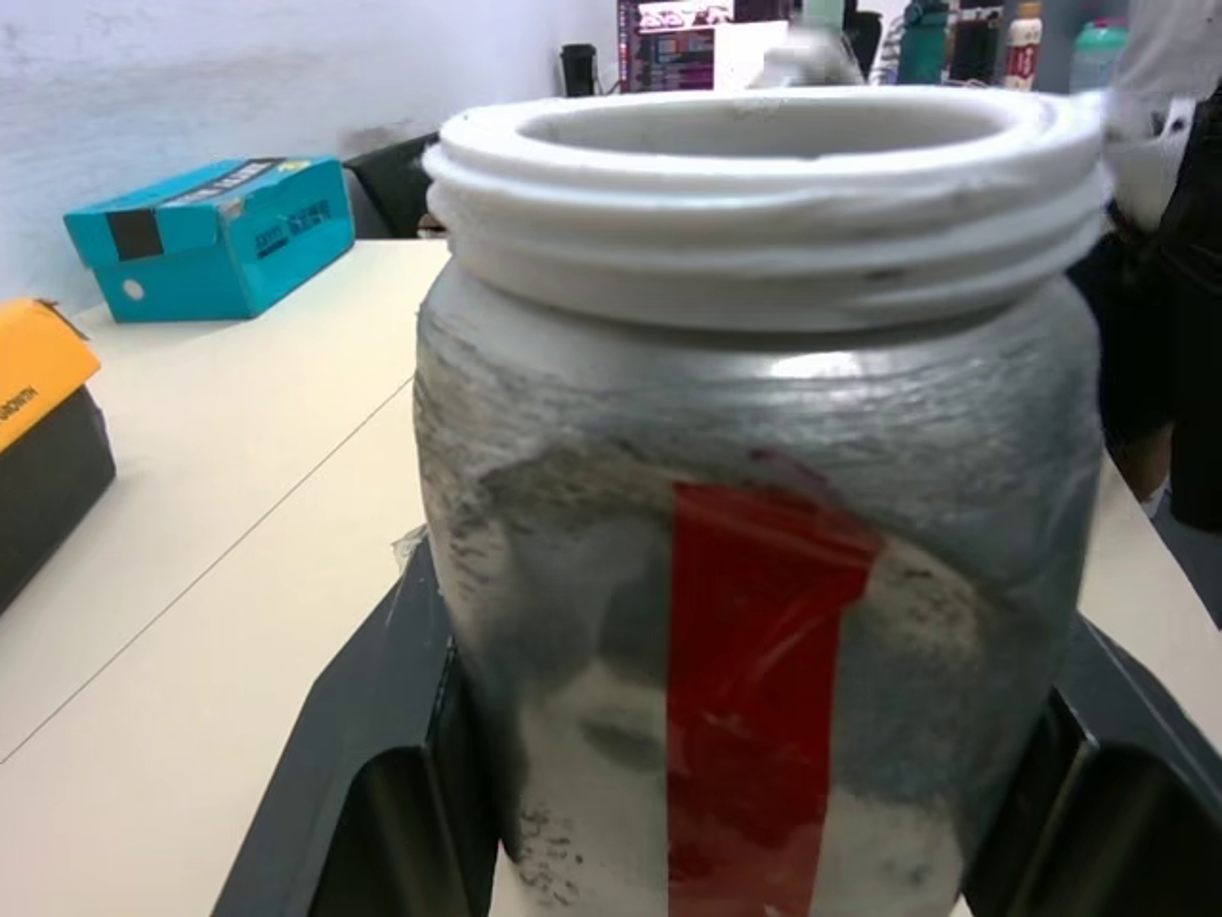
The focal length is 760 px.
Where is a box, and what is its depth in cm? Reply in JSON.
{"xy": [218, 239], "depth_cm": 58.6}
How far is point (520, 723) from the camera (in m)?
0.061
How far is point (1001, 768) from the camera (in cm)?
6.0
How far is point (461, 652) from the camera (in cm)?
6.4
